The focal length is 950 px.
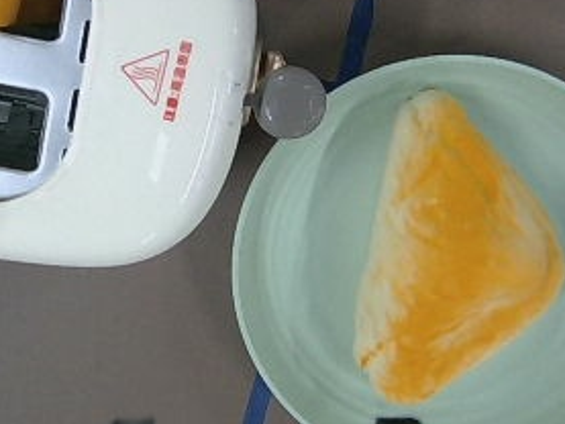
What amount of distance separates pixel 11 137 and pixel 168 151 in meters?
0.074

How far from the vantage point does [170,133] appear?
28.7 centimetres

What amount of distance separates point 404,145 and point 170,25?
0.168m

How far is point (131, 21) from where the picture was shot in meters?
0.280

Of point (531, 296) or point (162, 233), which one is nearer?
point (162, 233)

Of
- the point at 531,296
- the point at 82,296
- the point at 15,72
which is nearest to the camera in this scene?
the point at 15,72

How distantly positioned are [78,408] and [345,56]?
0.217m

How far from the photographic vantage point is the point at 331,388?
0.468 metres

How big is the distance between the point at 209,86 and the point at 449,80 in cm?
17.7

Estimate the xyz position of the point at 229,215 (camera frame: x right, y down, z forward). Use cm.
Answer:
(-2.6, 0.1, 45.7)

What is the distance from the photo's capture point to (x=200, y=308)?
466mm

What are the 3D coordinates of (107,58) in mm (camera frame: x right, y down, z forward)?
(-53, -47, 282)

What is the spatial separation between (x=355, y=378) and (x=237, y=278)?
0.268ft

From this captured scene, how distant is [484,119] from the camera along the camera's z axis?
0.442 m

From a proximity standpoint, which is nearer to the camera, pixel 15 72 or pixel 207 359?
pixel 15 72

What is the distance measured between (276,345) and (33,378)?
122 millimetres

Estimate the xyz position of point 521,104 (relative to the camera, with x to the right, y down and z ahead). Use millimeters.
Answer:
(108, -49, 439)

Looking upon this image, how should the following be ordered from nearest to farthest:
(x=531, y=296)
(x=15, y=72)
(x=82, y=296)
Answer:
(x=15, y=72)
(x=531, y=296)
(x=82, y=296)

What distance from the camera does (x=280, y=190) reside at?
44.3 centimetres

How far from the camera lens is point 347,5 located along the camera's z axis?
438mm

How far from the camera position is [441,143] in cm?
41.6

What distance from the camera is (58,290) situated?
0.460m

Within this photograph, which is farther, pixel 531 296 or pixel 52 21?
pixel 531 296
